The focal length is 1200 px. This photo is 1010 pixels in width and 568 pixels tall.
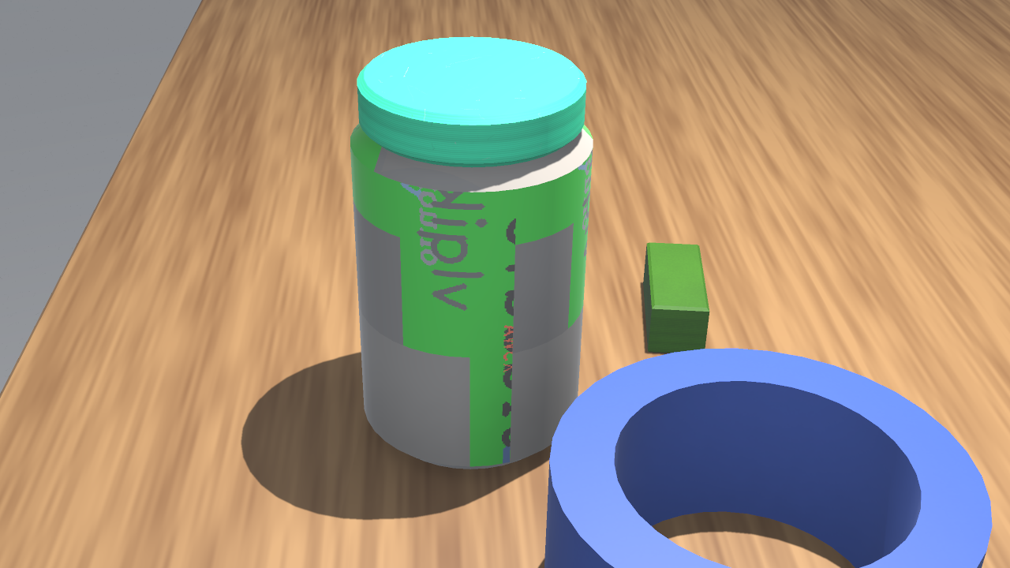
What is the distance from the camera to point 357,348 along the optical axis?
431mm

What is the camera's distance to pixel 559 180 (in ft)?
1.073

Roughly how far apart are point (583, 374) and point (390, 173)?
12.7cm

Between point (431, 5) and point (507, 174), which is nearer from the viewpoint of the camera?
point (507, 174)

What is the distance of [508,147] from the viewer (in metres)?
0.316

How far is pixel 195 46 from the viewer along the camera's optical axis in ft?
2.285

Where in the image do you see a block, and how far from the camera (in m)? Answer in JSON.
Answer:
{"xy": [675, 298], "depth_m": 0.425}

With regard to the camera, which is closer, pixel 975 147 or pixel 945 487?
pixel 945 487

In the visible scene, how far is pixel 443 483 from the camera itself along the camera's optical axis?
36.8 cm

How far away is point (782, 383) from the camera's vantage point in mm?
334

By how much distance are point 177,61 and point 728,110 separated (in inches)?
12.13

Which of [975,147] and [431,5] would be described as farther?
[431,5]

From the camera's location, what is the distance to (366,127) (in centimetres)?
33.0

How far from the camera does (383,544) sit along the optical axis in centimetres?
34.4

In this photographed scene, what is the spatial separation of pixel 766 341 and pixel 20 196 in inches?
90.40

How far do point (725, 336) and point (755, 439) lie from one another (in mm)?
101

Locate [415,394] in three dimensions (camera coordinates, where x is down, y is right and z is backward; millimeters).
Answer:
(33, -27, -356)

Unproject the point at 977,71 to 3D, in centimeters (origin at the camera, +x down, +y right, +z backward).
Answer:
(-12.2, 27.0, -68.5)
